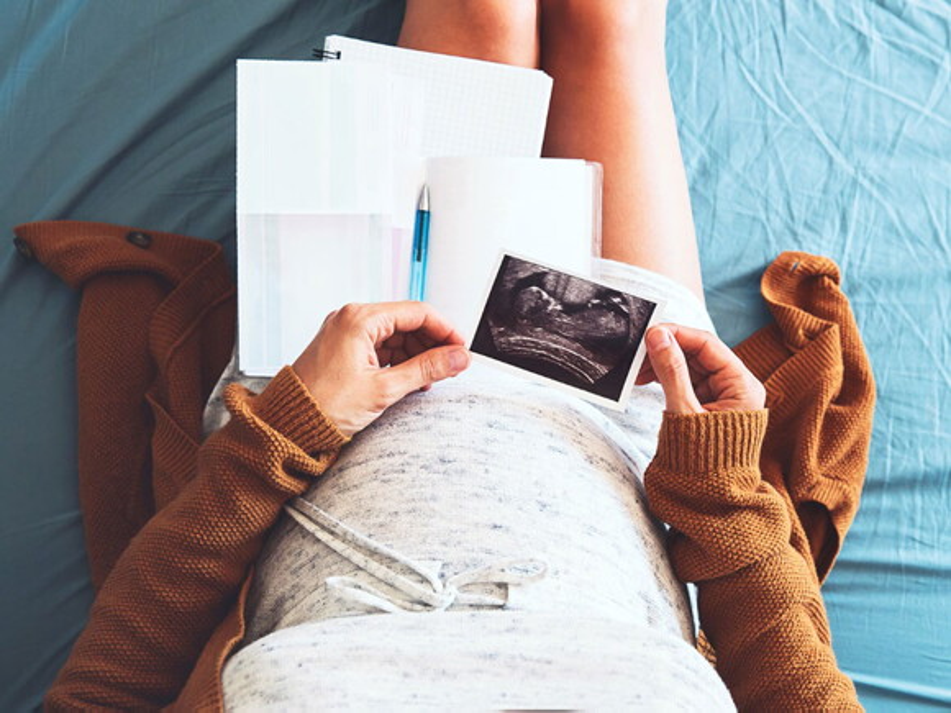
delta depth the blue ballpoint pen at (x=420, y=248) vs the drawstring tie at (x=395, y=581)?
A: 16 inches
B: 8 inches
Answer:
B
Depth estimate for the notebook page at (x=310, y=199), please.
A: 11 inches
B: 92 inches
C: 45 inches
D: 22 inches
Answer:
C
How far away does the surface at (x=668, y=158) sit from the point where this was shot?
A: 49 inches
B: 33 inches
Answer:
A
